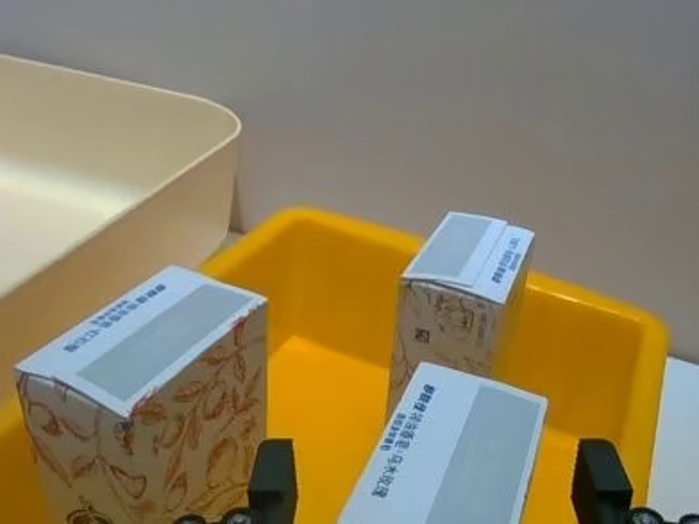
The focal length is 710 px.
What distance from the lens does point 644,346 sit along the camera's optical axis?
26.3cm

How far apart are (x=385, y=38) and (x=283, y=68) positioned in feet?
0.208

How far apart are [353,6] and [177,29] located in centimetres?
11.0

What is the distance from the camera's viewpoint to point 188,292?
8.01 inches

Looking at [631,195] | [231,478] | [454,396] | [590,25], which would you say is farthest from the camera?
[631,195]

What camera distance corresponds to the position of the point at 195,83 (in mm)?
433

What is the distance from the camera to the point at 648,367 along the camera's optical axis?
0.249 metres

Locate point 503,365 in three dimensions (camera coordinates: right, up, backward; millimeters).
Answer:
(58, -39, -260)

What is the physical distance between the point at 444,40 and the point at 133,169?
21.4 cm

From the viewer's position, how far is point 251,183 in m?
0.449

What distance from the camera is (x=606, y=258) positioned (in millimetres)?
380

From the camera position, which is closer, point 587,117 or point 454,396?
point 454,396

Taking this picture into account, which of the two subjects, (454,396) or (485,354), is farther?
(485,354)

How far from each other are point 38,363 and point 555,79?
0.278m

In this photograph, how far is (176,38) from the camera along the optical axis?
0.424 m

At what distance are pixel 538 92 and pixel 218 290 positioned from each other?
22.4 centimetres

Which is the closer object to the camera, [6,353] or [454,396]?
[454,396]

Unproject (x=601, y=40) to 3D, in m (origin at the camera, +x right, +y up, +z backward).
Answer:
(0.120, 0.105, -0.337)

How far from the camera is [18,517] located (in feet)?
0.678

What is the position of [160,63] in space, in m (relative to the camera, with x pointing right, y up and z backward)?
(-0.112, 0.117, -0.436)

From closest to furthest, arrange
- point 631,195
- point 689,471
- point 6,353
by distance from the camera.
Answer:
point 6,353, point 689,471, point 631,195

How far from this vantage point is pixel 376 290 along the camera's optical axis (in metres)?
0.326

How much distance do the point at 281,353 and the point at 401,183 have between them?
126mm
